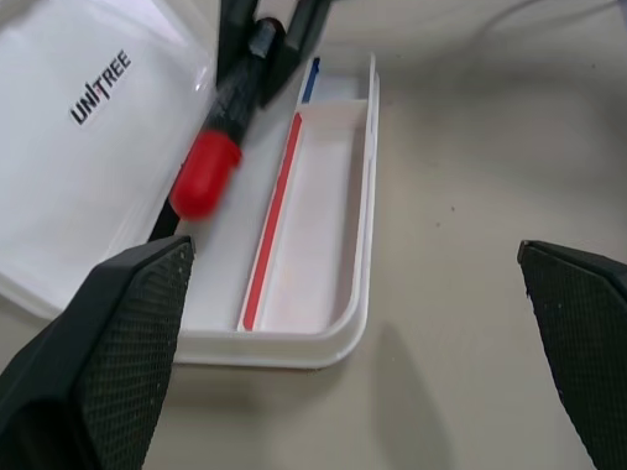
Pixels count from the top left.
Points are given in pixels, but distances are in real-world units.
Can you measure pixel (276,388) to pixel (264,252)?
~2.1 inches
From this vantage point, how far off is pixel (276,388)?
~6.4 inches
Could you estimate how far pixel (178,64) is from the camera?
~10.0 inches
